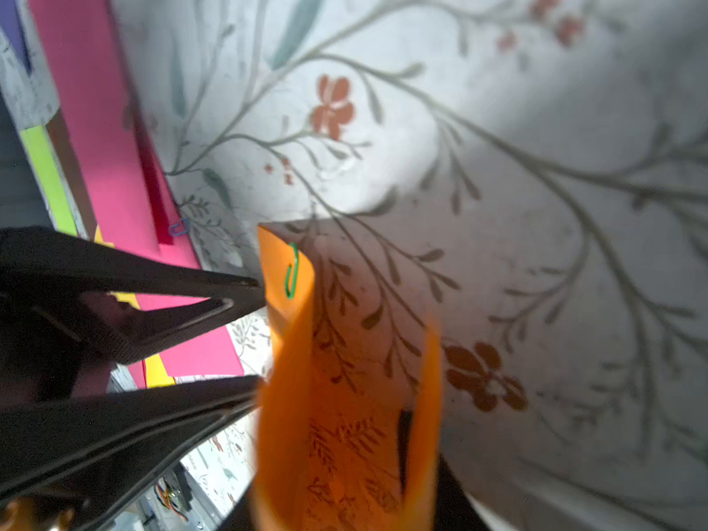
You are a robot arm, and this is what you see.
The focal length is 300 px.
The depth at the surface at (6, 82) is 41.7 centimeters.
The depth at the surface at (380, 140) is 7.4 centimeters.
The depth at the surface at (286, 27) is 8.2 centimeters.
The depth at the surface at (108, 152) is 20.0 centimeters.
The depth at the surface at (12, 97) is 42.5 centimeters.
The depth at the surface at (462, 318) is 7.3 centimeters.
